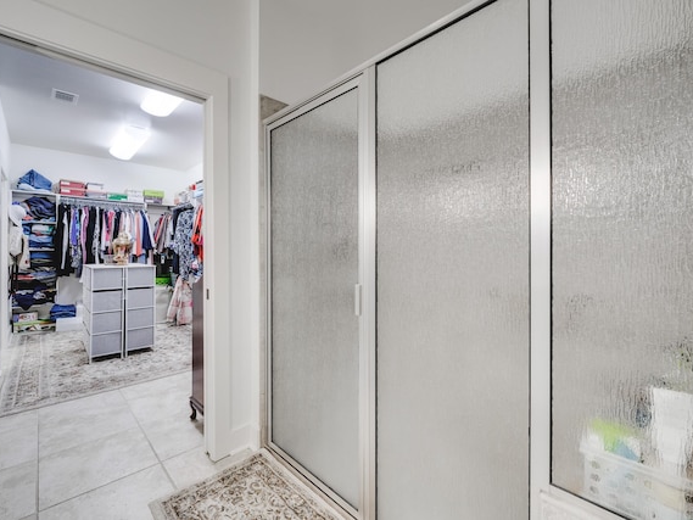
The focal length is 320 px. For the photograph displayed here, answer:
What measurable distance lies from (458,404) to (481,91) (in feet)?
3.25

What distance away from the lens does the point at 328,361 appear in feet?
5.04

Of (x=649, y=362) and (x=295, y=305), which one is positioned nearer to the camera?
(x=649, y=362)

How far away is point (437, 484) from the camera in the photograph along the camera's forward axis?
3.66 ft

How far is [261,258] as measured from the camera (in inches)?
74.7

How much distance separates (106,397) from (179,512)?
5.36 feet

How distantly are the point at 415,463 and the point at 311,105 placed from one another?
162cm

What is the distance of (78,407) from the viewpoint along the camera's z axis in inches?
93.5

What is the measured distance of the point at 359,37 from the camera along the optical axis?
2350 mm

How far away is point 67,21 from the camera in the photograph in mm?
1295

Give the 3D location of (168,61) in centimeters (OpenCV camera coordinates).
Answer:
(-89, -100, 158)

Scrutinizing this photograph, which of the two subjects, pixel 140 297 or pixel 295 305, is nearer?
pixel 295 305

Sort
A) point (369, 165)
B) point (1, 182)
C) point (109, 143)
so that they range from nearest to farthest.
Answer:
1. point (369, 165)
2. point (1, 182)
3. point (109, 143)

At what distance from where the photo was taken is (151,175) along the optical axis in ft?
17.9

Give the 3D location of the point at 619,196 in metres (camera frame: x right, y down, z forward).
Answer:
(0.65, -0.15, 0.80)

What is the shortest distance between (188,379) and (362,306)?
96.3 inches

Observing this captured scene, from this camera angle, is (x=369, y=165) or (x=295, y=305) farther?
(x=295, y=305)

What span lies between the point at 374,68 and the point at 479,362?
1.16 metres

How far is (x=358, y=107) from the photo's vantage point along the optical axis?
137 cm

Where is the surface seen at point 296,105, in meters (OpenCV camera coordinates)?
(-0.26, -0.80, 1.67)

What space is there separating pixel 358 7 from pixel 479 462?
2.76 meters

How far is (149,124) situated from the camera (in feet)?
12.1

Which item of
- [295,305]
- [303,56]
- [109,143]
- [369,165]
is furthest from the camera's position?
[109,143]
